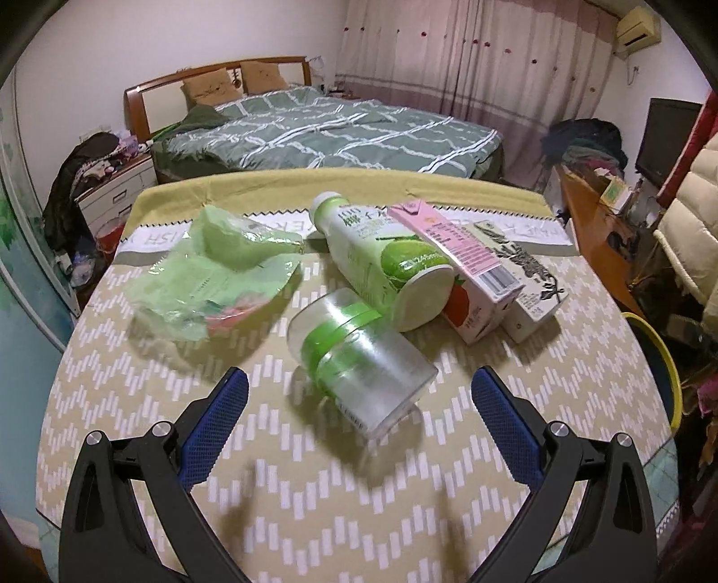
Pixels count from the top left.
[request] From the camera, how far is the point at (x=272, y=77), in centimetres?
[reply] Approximately 179.7 centimetres.
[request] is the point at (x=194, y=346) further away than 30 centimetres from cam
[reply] No.
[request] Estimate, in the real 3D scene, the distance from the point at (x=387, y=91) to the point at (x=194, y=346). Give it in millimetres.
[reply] Best guess: 3340 millimetres.
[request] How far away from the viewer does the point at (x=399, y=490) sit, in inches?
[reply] That's 4.8 inches.
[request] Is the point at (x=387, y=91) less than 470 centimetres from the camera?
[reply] Yes.
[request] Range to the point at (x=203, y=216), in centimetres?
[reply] Approximately 22.6 centimetres.
